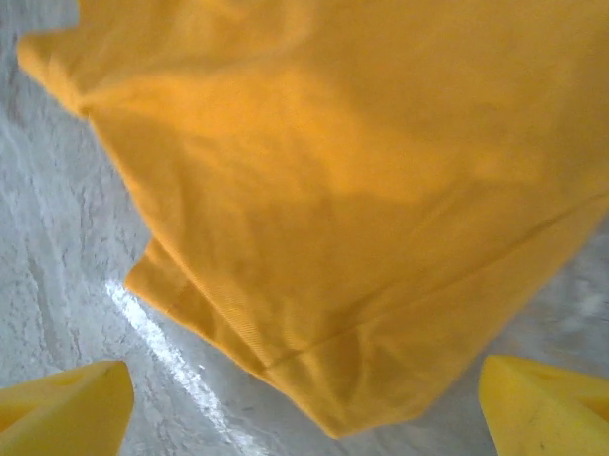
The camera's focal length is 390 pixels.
Q1. What is the distance between the surface at (159,438) and the surface at (463,116), measured point to point (m)? No need to be exact.
A1. ~0.15 m.

Q2. How far do you reckon the surface at (529,344) is from the surface at (414,265) (m)? No need to be exact.
A2. ~0.05 m.

Q3. what's the real distance the surface at (361,334) to the surface at (496,264)
Answer in m. No need to be exact.
A3. ~0.05 m.

Q4. Estimate the distance from the camera to the surface at (529,344). Answer in m. No need to be exact.
A4. ~0.12 m.

